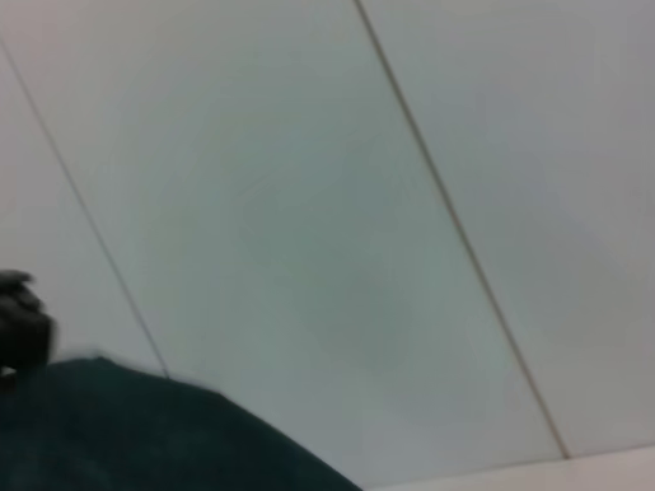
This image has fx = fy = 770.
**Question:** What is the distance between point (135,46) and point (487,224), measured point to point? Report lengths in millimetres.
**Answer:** 321

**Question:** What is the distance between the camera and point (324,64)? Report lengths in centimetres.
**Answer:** 54.6

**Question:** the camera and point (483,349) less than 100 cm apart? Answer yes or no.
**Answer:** yes

